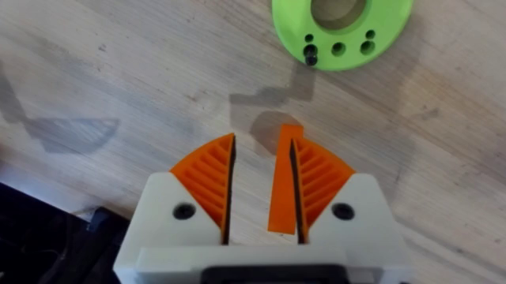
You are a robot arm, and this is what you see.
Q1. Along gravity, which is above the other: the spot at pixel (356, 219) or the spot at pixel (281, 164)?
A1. the spot at pixel (356, 219)

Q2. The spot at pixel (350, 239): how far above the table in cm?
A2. 16.0 cm

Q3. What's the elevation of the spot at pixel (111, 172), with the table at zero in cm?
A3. 0.0 cm

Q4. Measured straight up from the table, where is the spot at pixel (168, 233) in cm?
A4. 16.5 cm

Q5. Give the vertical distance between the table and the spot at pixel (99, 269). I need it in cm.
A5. 4.4 cm

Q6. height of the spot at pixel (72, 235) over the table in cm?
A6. 2.0 cm

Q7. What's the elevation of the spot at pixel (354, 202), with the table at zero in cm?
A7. 14.0 cm

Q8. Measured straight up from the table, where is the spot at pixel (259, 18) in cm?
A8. 0.0 cm

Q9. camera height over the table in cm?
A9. 23.3 cm

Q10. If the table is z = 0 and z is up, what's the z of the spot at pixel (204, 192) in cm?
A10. 13.8 cm

